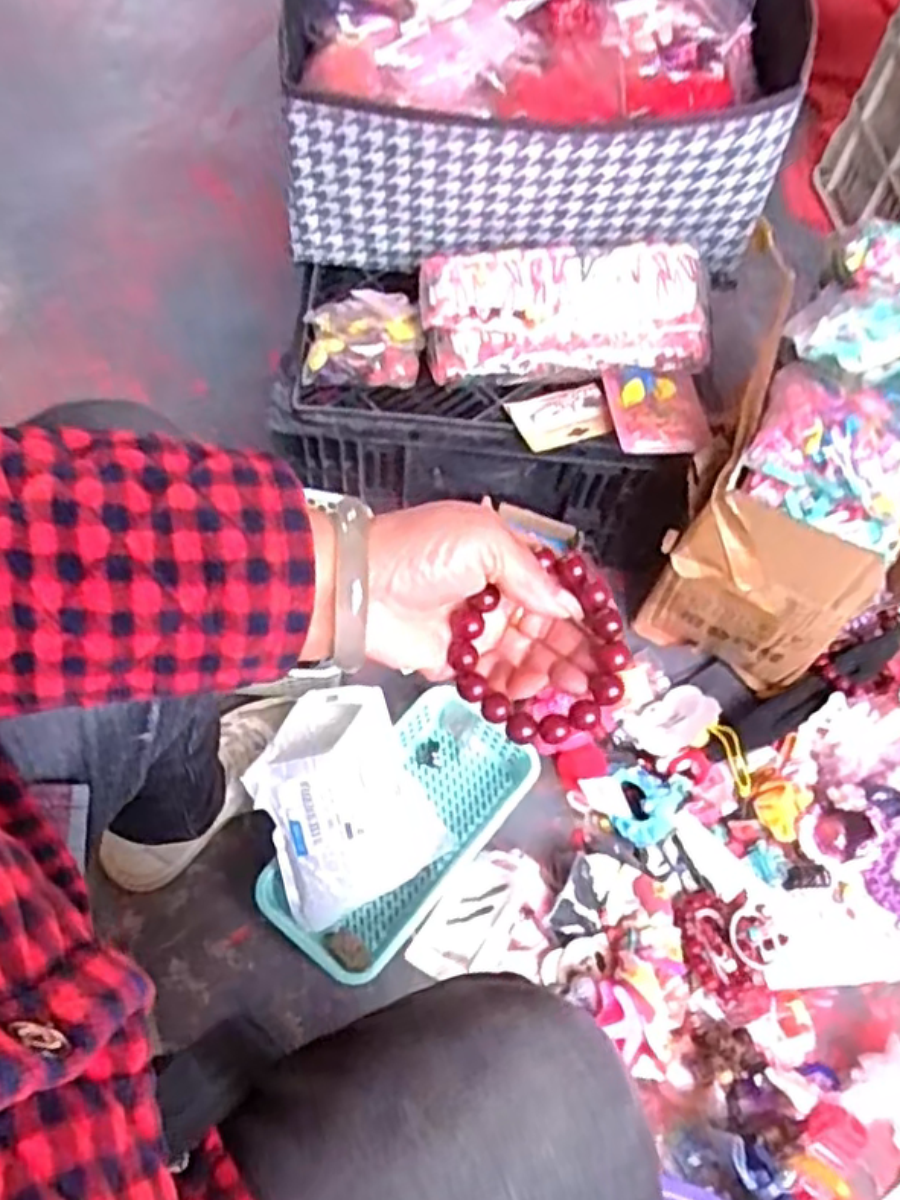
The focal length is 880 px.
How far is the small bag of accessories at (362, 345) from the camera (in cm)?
74.6
